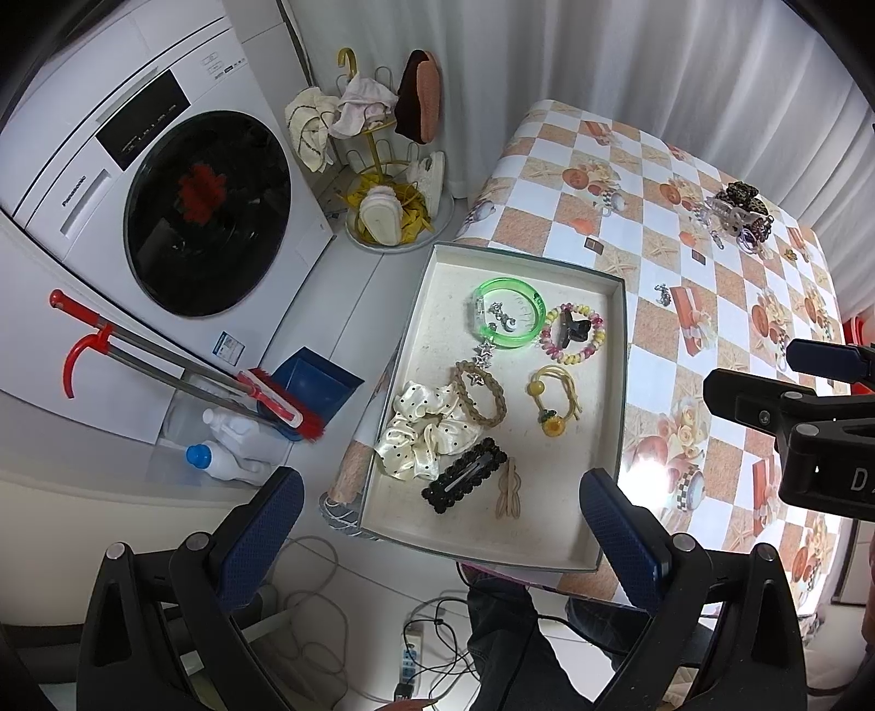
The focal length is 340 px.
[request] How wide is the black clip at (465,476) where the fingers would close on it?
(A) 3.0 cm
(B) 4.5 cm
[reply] A
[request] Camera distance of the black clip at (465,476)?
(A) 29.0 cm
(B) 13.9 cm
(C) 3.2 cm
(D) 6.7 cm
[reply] A
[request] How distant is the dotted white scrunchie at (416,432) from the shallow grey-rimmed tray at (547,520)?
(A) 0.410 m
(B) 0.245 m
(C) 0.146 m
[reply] C
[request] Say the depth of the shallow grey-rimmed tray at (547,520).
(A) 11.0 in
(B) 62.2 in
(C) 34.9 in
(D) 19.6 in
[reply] A
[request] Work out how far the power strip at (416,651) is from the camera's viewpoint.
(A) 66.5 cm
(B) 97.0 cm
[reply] A
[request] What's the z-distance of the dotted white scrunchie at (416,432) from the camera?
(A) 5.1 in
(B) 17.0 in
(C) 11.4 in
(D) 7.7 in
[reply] C
